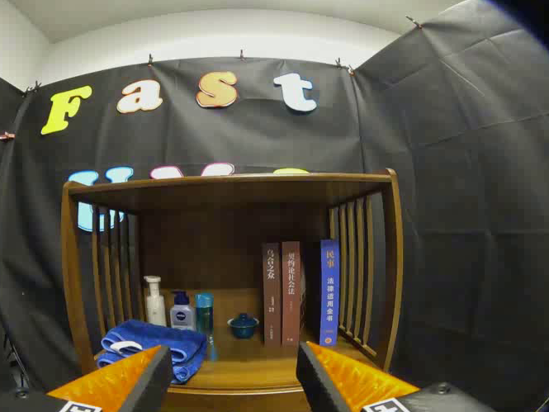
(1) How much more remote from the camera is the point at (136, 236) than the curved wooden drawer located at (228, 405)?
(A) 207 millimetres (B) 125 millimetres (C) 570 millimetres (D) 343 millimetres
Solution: D
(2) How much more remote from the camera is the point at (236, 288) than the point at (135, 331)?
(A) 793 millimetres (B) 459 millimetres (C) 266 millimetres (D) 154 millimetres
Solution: C
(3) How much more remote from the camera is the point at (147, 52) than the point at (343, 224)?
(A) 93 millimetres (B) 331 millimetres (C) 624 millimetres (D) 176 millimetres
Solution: C
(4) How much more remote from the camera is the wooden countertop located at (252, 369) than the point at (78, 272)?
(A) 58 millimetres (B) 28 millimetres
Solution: A
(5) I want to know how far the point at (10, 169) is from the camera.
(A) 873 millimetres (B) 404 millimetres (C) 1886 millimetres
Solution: A
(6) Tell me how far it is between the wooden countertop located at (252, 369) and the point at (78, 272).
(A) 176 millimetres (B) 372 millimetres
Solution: B
